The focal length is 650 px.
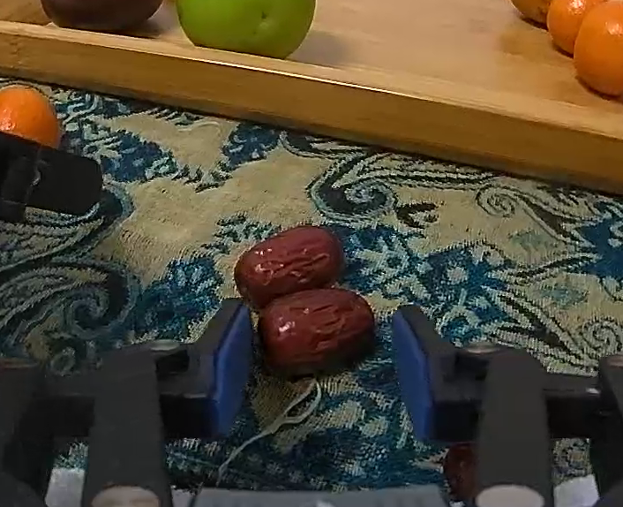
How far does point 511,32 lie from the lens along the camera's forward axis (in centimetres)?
32.2

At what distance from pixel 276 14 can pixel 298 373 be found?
0.144 metres

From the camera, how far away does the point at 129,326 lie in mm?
188

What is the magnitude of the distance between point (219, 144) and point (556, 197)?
0.422 feet

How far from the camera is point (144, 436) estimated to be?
0.245 ft

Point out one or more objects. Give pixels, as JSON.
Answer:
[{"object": "tangerine", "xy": [16, 117]}]

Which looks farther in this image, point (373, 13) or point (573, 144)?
point (373, 13)

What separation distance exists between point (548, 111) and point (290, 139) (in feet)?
0.321

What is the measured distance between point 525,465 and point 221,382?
0.051 meters

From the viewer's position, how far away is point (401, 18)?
1.083 feet

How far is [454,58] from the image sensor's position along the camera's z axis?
0.966 ft

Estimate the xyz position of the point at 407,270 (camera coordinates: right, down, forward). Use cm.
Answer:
(2.9, 0.6, 20.2)

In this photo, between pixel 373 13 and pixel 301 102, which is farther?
pixel 373 13

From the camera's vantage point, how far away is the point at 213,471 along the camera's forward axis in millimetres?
158

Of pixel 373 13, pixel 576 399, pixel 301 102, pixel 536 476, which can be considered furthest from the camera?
pixel 373 13

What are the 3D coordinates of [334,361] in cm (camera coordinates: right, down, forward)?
(0.6, 2.9, 17.4)

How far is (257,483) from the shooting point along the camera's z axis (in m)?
0.156

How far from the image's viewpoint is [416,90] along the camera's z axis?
8.91 inches
